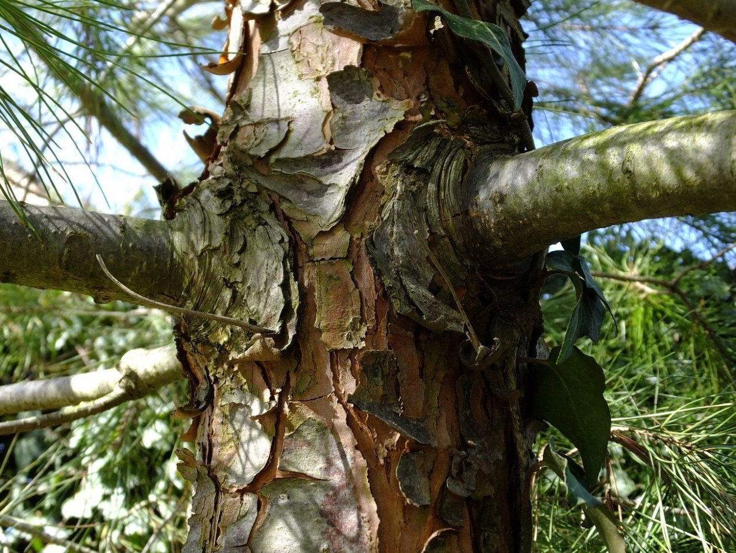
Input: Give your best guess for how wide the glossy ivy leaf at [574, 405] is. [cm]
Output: About 4.2 cm
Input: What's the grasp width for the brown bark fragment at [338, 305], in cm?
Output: About 2.4 cm
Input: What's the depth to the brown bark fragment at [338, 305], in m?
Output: About 0.559 m
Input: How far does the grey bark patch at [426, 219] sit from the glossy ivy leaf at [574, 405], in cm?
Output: About 14.3 cm
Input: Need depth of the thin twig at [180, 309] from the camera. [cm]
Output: About 52.2 cm
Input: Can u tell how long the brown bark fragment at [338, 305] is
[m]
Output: About 0.048 m
